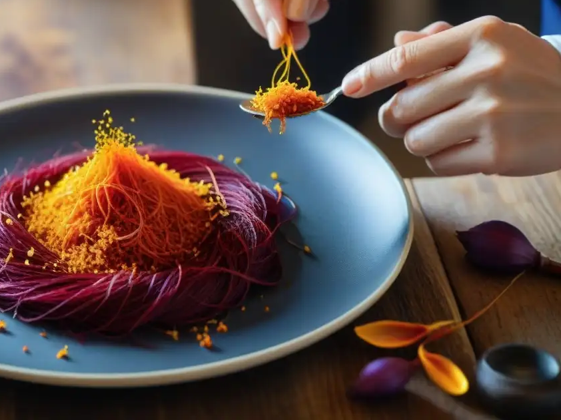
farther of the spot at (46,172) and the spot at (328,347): the spot at (46,172)
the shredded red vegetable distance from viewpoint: 71.6 cm
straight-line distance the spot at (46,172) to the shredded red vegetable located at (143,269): 10.9 cm
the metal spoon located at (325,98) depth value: 76.9 cm
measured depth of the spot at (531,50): 71.5 cm
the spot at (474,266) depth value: 73.1 cm
